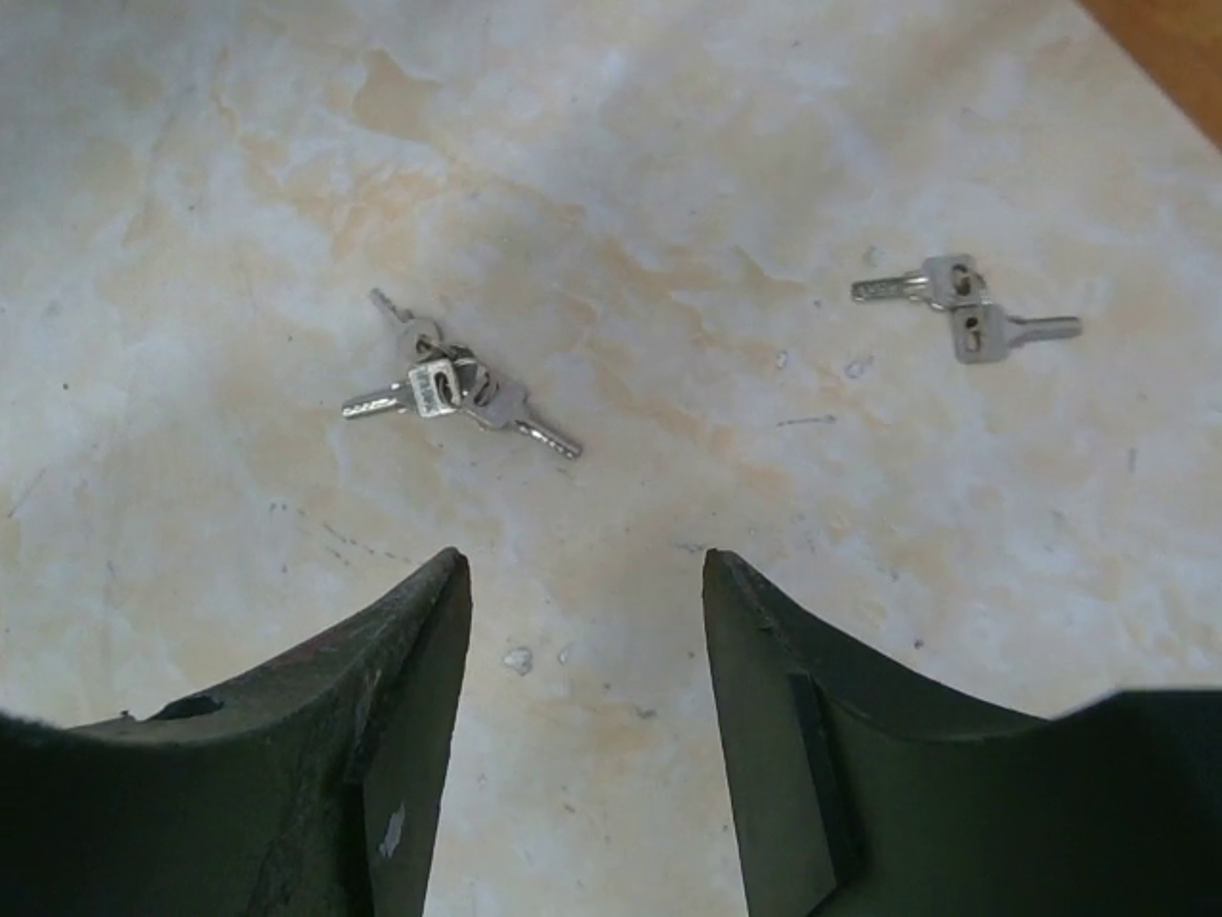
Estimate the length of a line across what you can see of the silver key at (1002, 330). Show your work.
Actual size: about 4.3 cm
Edges: (954, 335), (1081, 324)
Size in pixels = sqrt((1081 - 954)^2 + (335 - 324)^2) = 127 px
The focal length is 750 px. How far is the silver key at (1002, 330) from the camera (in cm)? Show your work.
Depth = focal length * actual size / size in pixels = 750 * 4.3 / 127 = 25.4 cm
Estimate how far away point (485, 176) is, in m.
0.26
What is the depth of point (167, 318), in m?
0.26
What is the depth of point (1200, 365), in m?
0.24
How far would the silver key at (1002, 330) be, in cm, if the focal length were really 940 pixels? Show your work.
Depth = focal length * actual size / size in pixels = 940 * 4.3 / 127 = 31.8 cm
